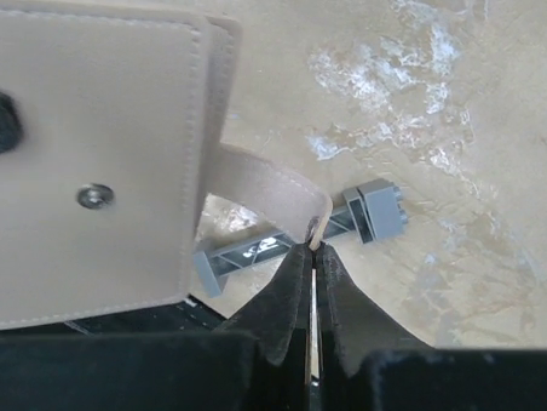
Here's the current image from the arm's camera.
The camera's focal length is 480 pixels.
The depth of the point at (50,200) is 125 mm.
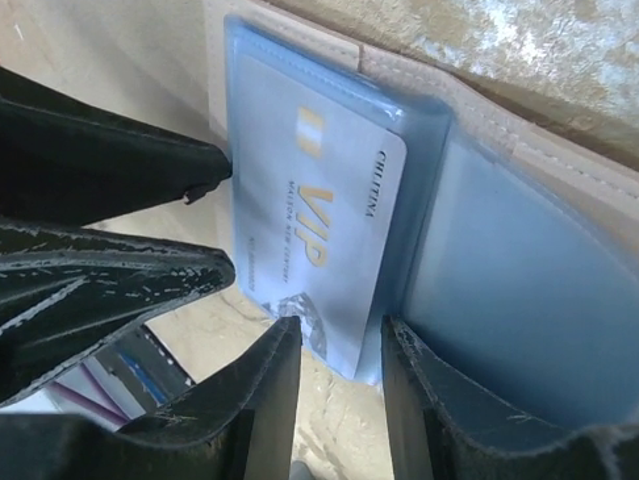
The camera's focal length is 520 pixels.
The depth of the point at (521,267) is 111 mm.
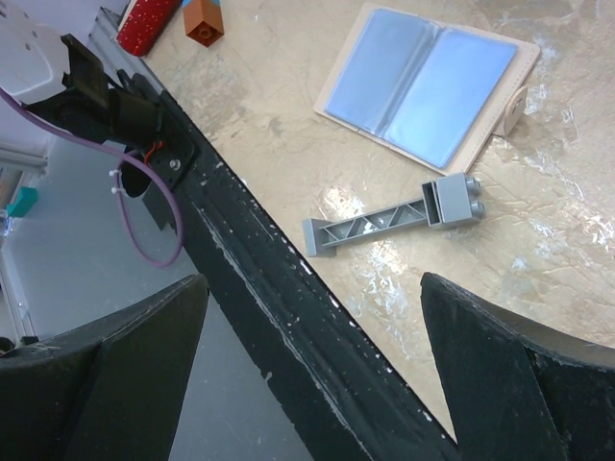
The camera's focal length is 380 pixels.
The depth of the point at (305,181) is 361 mm.
